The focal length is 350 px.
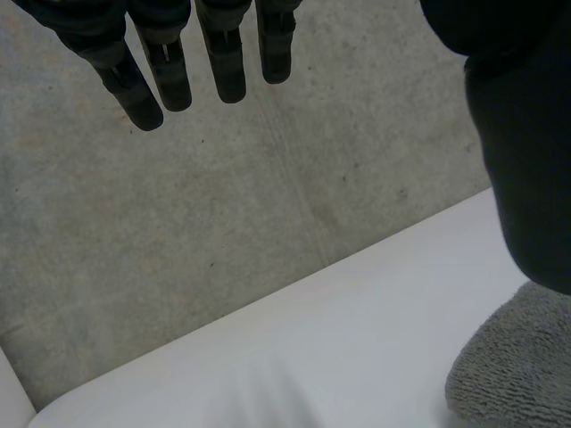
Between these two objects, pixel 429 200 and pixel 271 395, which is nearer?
pixel 271 395

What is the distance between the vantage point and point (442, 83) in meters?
0.77

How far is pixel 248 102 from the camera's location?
2.168 feet

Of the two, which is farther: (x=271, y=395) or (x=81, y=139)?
(x=81, y=139)

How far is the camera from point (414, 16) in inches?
29.20

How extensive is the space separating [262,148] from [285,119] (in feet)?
0.24

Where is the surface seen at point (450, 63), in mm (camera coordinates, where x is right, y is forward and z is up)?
(363, 770, 340)

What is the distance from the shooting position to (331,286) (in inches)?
23.28

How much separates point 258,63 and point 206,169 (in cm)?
22.5

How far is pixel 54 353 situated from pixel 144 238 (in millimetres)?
246

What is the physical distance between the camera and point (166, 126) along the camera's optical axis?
0.62 meters

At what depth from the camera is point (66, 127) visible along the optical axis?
0.59m

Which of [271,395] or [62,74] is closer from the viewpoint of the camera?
[271,395]

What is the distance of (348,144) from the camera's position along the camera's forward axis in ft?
2.35

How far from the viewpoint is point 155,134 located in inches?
24.45

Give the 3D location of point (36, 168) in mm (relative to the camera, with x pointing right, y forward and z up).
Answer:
(-417, 579, 80)

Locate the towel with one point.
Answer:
[512,375]

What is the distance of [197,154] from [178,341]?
1.110 feet
